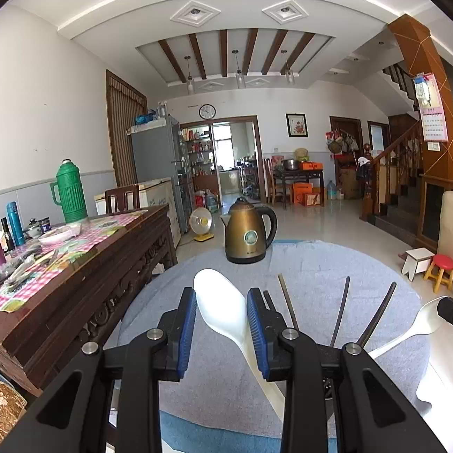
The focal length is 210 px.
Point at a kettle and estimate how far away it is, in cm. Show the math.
Location: (247, 242)
Endpoints: (245, 199), (255, 262)
Span in the image = √((255 − 245)² + (262 − 199)²) = 64 px
Real span ≈ 22.7 cm
Distance from the camera = focal length × real span / span in the image = 210 × 22.7 / 64 = 74.5 cm
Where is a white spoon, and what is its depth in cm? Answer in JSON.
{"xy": [222, 305], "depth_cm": 10.9}
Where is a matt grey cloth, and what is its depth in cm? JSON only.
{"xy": [218, 393], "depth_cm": 30.4}
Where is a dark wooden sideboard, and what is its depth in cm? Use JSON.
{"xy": [73, 293], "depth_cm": 36.7}
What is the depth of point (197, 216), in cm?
274.4
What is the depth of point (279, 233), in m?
2.767
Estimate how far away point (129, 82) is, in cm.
253.6
